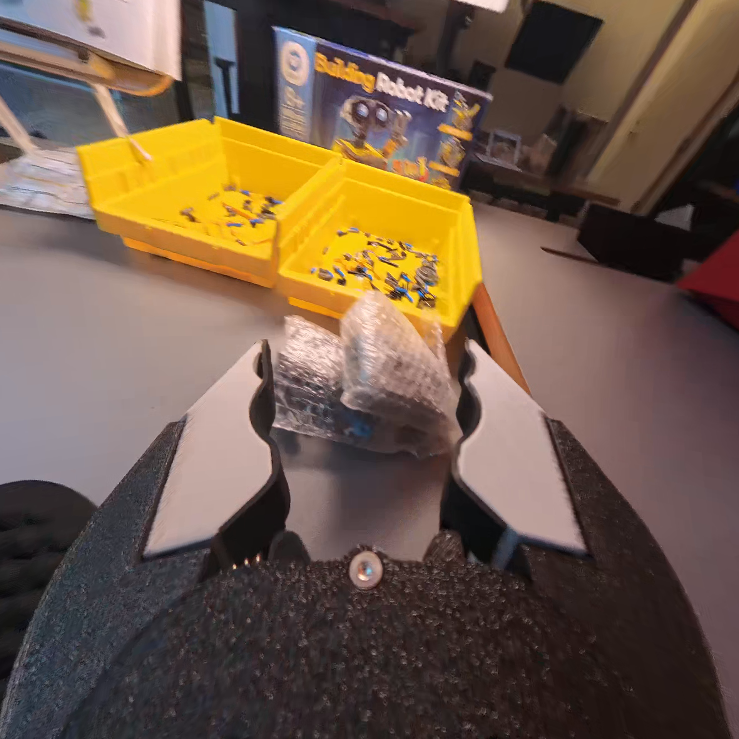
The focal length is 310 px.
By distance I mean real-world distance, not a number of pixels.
the point at <305, 61> → the point at <701, 608> length:
28.4 inches
range to the point at <290, 149>:
20.3 inches
nearer the camera, the point at <107, 45> or the point at <356, 385>:
the point at <356, 385>
the point at <701, 608> distance from lens:
7.8 inches
viewer distance to the point at <731, 268>:
18.3 inches
